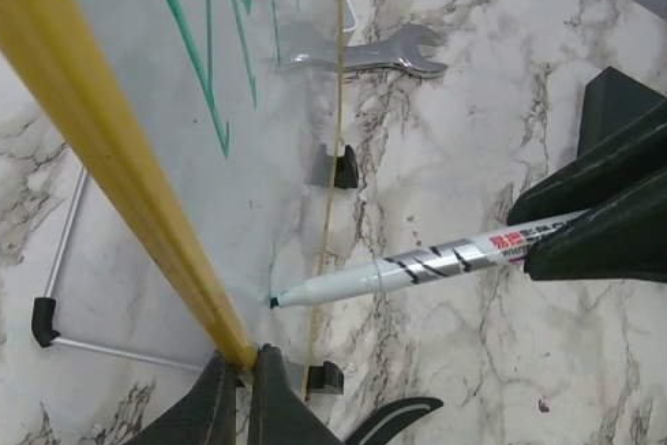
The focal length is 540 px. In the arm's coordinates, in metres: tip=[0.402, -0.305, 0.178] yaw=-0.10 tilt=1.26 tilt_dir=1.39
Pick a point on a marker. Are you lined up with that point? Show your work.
Marker: pixel (504, 246)
Going straight down, the gripper lands at: (191, 431)
Error right in the image: about 0.065 m
Error up in the image: about 0.029 m
Image right, in the arm's axes = (cos(yaw), sin(yaw)) = (cos(-0.10), sin(-0.10)) = (0.995, -0.100)
Image up, in the arm's axes = (-sin(yaw), cos(yaw)) = (0.100, 0.995)
Move = error right * image right + error up * image up = 0.065 * (0.995, -0.100) + 0.029 * (0.100, 0.995) = (0.068, 0.022) m
Target = tip + move = (0.402, -0.305) + (0.068, 0.022) = (0.470, -0.283) m
Length of the move = sqrt(0.068^2 + 0.022^2) = 0.071 m
Lined up (within 0.02 m)? 0.071 >= 0.02, so no
